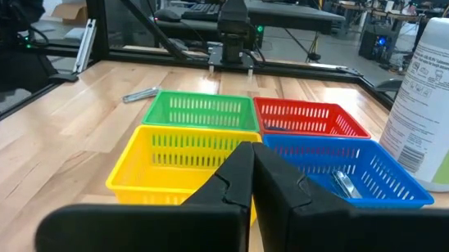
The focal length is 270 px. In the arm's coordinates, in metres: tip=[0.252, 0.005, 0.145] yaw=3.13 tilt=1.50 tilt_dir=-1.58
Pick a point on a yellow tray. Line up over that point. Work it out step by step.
Yellow tray: pixel (173, 156)
Spot straight below the gripper: below the picture
Gap right in the picture ≈ -0.072 m
Gap up in the picture ≈ 0.191 m
Picture right, in the arm's axes = (cos(yaw), sin(yaw)) = (cos(3.13), sin(3.13)) = (-1.000, 0.012)
Picture up, in the arm's axes = (-sin(yaw), cos(yaw)) = (-0.012, -1.000)
Move = gap right × picture right + gap up × picture up = -0.072 × (-1.000, 0.012) + 0.191 × (-0.012, -1.000) = (0.070, -0.192) m
Goal = tip + move = (0.252, 0.005) + (0.070, -0.192) = (0.322, -0.187) m
Distance to move = √(0.070² + (-0.192)²) = 0.204 m
Lined up to begin with (within 0.02 m)? 0.204 ≥ 0.02, so no
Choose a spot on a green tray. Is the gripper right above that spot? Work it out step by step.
Green tray: pixel (180, 109)
Spot straight below the gripper: below the picture
Gap right in the picture ≈ -0.084 m
Gap up in the picture ≈ 0.307 m
Picture right, in the arm's axes = (cos(yaw), sin(yaw)) = (cos(3.13), sin(3.13)) = (-1.000, 0.012)
Picture up, in the arm's axes = (-sin(yaw), cos(yaw)) = (-0.012, -1.000)
Move = gap right × picture right + gap up × picture up = -0.084 × (-1.000, 0.012) + 0.307 × (-0.012, -1.000) = (0.080, -0.308) m
Goal = tip + move = (0.252, 0.005) + (0.080, -0.308) = (0.332, -0.303) m
Distance to move = √(0.080² + (-0.308)²) = 0.318 m
Lined up (within 0.02 m)? 0.318 ≥ 0.02, so no
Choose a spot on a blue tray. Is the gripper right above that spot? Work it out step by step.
Blue tray: pixel (320, 155)
Spot straight below the gripper: below the picture
Gap right in the picture ≈ 0.120 m
Gap up in the picture ≈ 0.200 m
Picture right, in the arm's axes = (cos(yaw), sin(yaw)) = (cos(3.13), sin(3.13)) = (-1.000, 0.012)
Picture up, in the arm's axes = (-sin(yaw), cos(yaw)) = (-0.012, -1.000)
Move = gap right × picture right + gap up × picture up = 0.120 × (-1.000, 0.012) + 0.200 × (-0.012, -1.000) = (-0.122, -0.199) m
Goal = tip + move = (0.252, 0.005) + (-0.122, -0.199) = (0.130, -0.194) m
Distance to move = √((-0.122)² + (-0.199)²) = 0.233 m
Lined up (within 0.02 m)? 0.233 ≥ 0.02, so no
